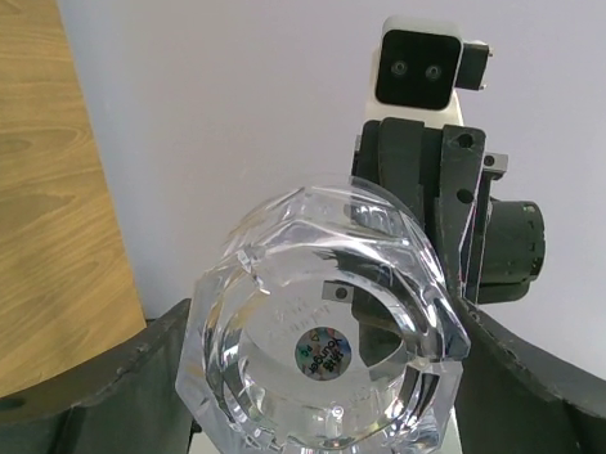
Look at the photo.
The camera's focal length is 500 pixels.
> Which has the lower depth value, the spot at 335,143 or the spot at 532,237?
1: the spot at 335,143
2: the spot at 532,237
2
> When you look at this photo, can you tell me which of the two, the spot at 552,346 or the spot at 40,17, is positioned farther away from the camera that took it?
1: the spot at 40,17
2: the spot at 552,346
2
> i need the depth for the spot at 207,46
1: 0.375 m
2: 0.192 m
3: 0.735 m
3
